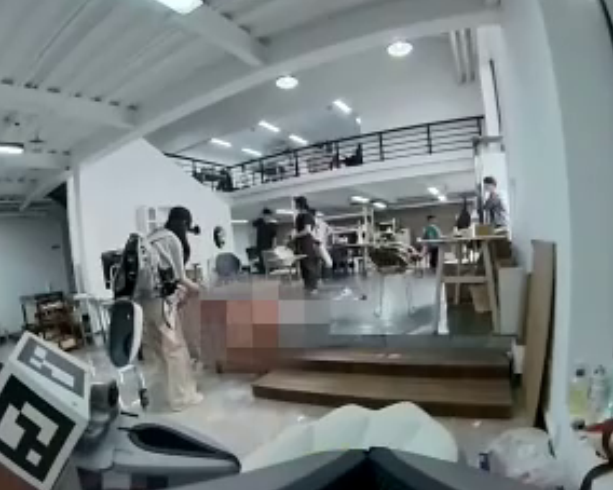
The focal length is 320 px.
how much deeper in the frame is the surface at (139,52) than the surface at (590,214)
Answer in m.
approximately 1.80 m
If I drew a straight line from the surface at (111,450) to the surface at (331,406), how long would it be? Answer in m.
approximately 2.06 m
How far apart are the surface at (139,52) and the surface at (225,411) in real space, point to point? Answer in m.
approximately 3.03 m
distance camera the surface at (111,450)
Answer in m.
approximately 0.19 m
